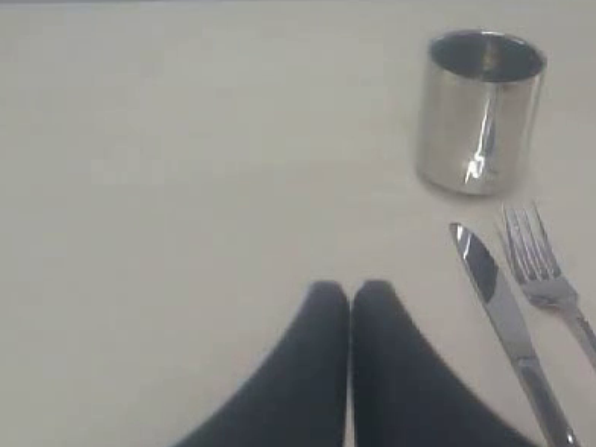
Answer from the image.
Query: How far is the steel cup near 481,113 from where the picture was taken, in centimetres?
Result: 41.2 centimetres
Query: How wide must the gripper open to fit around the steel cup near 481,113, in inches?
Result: 2.6 inches
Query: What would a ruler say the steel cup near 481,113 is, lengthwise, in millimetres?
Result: 100 millimetres
